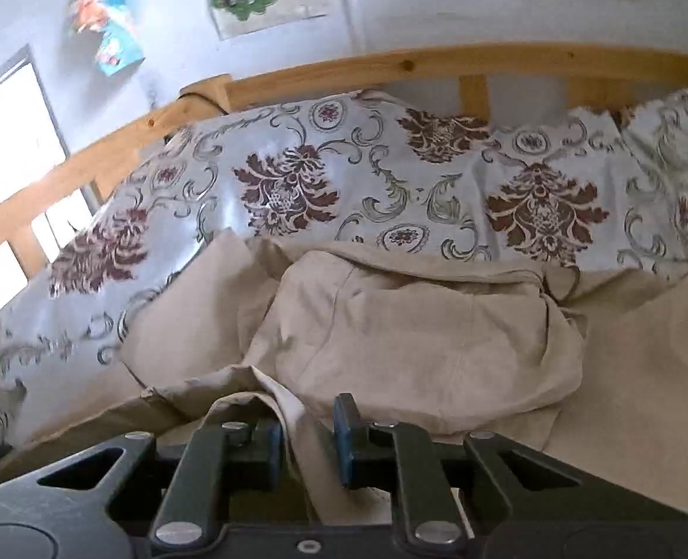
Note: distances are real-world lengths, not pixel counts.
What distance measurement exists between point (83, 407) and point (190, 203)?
13.22 inches

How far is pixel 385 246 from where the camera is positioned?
1.778 feet

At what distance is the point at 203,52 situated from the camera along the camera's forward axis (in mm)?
851

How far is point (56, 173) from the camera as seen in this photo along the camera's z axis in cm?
56.7

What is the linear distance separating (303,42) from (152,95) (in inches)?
16.87

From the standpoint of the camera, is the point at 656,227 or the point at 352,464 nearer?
the point at 352,464

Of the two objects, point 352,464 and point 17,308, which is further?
point 17,308

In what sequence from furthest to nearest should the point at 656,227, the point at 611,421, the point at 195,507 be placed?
the point at 656,227, the point at 611,421, the point at 195,507

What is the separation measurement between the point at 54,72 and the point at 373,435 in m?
1.39

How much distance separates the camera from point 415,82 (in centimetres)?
71.9

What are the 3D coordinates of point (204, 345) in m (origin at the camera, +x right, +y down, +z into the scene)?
(-0.147, 0.069, 0.444)

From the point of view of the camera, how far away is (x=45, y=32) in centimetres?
90.9

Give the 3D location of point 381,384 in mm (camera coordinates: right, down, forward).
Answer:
(29, 79, 327)

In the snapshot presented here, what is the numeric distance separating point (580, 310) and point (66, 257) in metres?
0.62

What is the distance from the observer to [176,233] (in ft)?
1.84

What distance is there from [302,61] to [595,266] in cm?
66.7

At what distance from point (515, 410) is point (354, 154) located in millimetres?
511

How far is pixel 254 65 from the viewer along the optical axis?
841 mm

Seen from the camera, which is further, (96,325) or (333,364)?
(96,325)

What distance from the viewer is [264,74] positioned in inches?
31.56

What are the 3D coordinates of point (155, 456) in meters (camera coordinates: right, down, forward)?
(-0.039, 0.037, 0.081)

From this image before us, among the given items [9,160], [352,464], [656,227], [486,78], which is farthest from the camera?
[9,160]

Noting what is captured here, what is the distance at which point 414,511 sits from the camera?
0.197ft
